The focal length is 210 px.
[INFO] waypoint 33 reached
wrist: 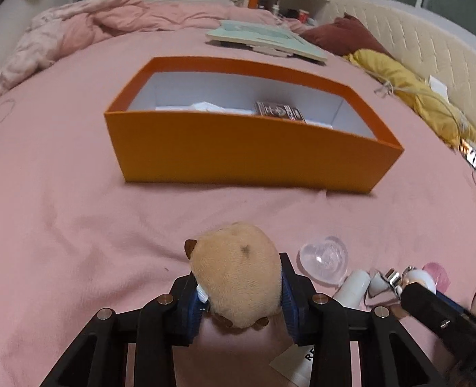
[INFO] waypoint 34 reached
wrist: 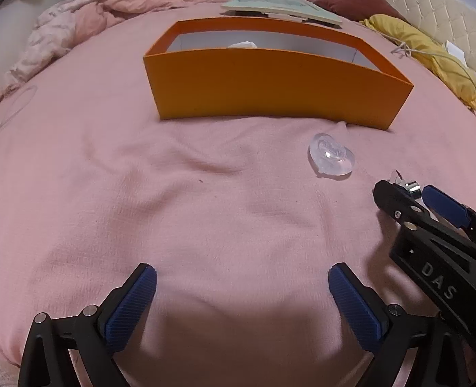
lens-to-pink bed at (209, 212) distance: 12.4 centimeters.
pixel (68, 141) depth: 16.5 centimeters.
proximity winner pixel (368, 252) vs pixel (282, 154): Pixel (368, 252).
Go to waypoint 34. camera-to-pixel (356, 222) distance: 11.9 centimeters.
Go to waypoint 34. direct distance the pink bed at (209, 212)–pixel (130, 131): 11.2 centimeters.
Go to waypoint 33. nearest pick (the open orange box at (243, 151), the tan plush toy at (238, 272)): The tan plush toy.
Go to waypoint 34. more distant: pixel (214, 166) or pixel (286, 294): Pixel (214, 166).
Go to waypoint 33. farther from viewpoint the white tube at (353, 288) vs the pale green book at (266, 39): The pale green book.
